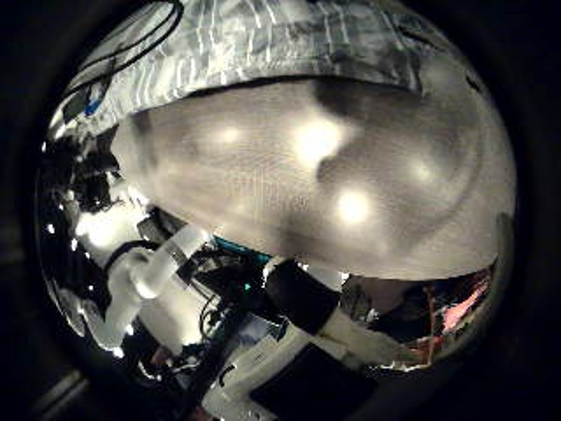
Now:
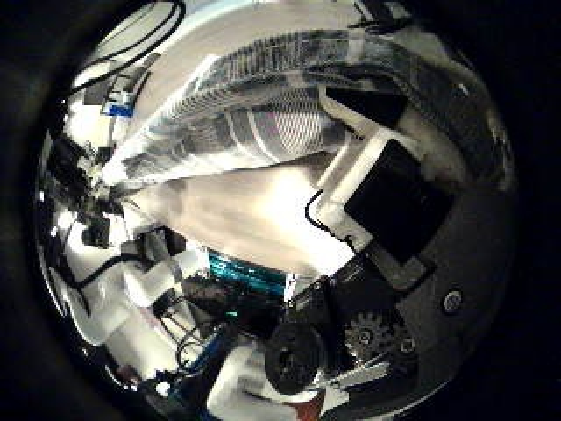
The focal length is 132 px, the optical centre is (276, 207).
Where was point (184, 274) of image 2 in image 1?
[188, 253]
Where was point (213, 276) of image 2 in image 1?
[219, 246]
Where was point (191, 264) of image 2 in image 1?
[193, 240]
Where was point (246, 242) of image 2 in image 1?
[234, 224]
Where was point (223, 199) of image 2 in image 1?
[192, 167]
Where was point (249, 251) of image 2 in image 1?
[241, 234]
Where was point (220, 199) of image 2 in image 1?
[188, 168]
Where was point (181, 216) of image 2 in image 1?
[165, 195]
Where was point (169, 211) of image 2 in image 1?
[154, 191]
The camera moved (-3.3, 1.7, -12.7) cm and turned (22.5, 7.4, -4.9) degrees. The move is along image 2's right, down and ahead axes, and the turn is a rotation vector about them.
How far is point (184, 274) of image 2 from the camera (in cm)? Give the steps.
Same point in image 1: (188, 253)
Lens distortion: too large to triangulate
Depth ≈ 38.9 cm
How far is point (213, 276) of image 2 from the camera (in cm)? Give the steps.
Same point in image 1: (219, 246)
Lens distortion: too large to triangulate
Depth ≈ 50.6 cm
